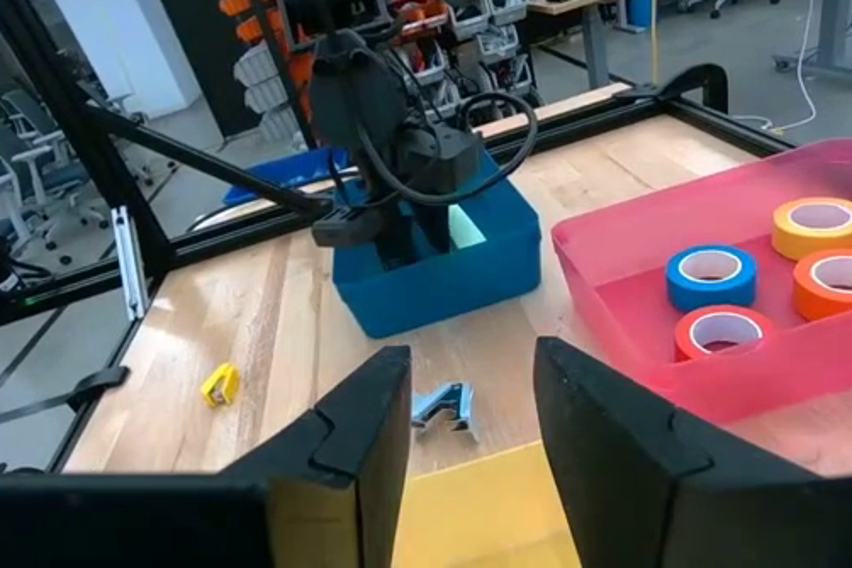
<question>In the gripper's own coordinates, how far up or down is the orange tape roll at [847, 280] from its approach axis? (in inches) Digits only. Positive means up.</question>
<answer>-3.3</answer>
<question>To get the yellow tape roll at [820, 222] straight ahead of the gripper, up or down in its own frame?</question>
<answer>down</answer>
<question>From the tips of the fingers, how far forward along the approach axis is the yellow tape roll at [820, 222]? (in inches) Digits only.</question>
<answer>12.4</answer>
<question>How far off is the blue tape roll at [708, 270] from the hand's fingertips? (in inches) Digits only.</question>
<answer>14.9</answer>
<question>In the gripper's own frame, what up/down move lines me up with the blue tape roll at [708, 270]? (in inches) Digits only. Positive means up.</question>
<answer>-3.8</answer>
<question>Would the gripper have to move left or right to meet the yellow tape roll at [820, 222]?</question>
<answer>right</answer>
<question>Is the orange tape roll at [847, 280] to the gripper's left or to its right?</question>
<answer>right</answer>
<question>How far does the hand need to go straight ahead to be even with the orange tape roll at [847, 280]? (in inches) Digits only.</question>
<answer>9.7</answer>
